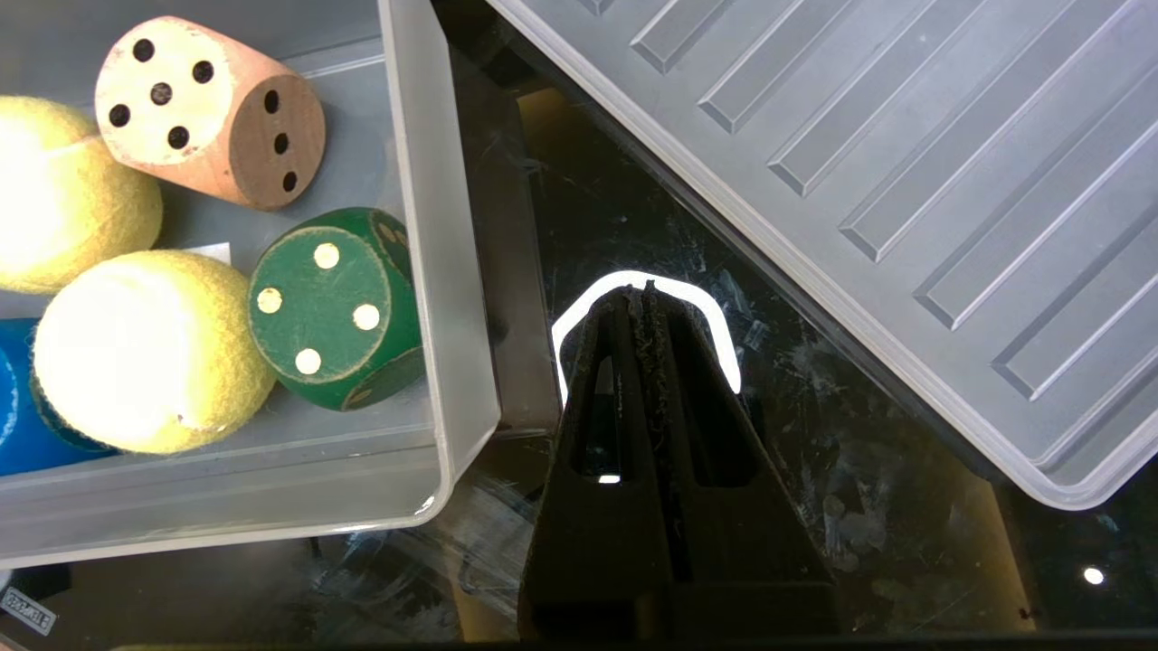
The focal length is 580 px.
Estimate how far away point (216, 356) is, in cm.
17.1
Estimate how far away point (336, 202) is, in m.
0.220
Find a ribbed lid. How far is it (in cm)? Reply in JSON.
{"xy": [868, 172], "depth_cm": 18.7}
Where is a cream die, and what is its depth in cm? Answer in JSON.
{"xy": [204, 113], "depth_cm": 17.2}
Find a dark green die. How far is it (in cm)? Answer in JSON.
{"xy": [335, 307], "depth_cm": 16.3}
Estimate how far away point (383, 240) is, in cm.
16.9
